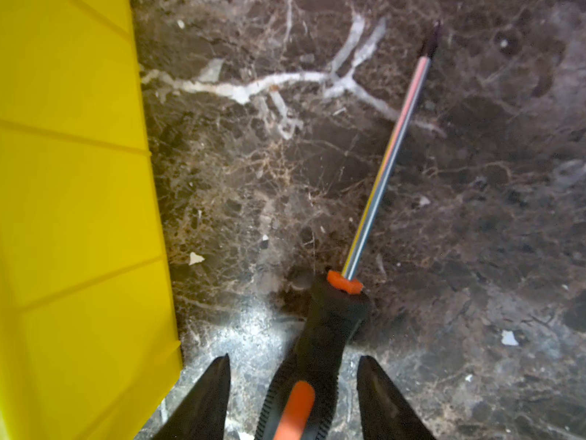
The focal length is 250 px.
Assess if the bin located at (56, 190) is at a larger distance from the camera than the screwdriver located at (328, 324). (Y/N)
N
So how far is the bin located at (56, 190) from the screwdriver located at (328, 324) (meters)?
I get 0.098 meters.
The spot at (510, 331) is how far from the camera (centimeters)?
About 10.4 centimeters from the camera.
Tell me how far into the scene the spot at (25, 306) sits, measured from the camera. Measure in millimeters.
Maybe 60 millimeters.
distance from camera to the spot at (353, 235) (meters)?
It's roughly 0.110 meters from the lens.
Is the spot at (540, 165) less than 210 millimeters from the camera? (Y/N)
Y
